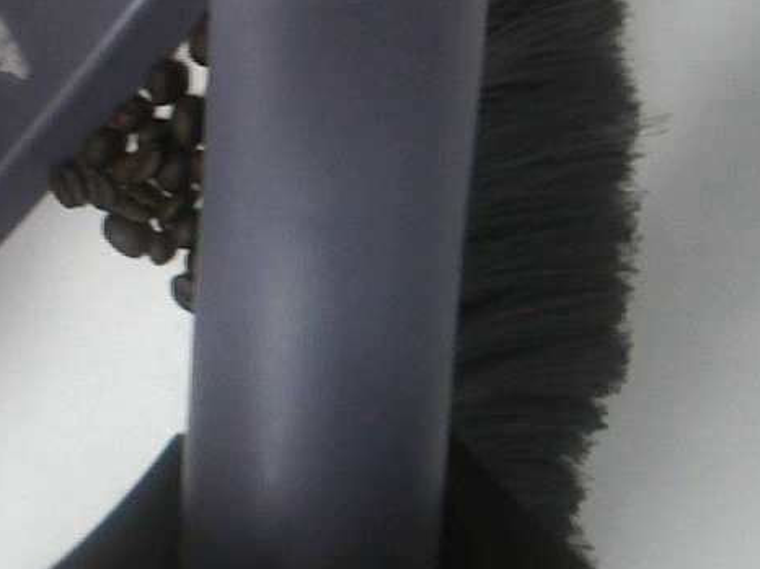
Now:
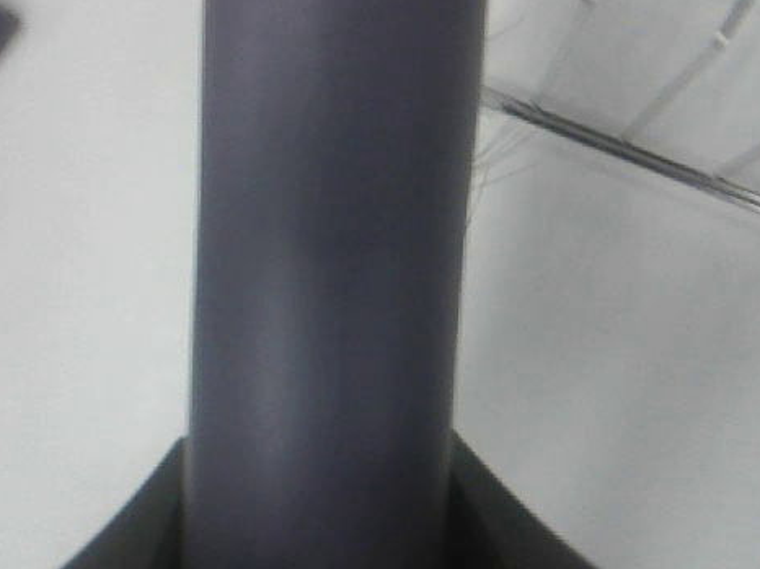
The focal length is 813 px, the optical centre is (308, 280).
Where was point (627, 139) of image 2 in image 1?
out of view
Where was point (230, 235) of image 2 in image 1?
moved
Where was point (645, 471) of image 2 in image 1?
out of view
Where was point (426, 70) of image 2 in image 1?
moved
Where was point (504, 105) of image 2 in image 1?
out of view
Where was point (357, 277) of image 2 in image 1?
moved
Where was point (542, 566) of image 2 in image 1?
on the gripper
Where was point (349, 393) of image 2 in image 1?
moved
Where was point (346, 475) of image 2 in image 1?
moved
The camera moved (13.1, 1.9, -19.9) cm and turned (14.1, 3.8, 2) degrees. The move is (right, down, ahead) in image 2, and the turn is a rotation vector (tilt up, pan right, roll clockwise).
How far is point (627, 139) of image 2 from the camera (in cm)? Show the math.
Match in image 1: out of view, so can't triangulate
Depth by eye ≈ 32.1 cm
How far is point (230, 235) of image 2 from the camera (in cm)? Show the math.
Match in image 1: it moved, so can't triangulate
Depth by eye ≈ 8.6 cm
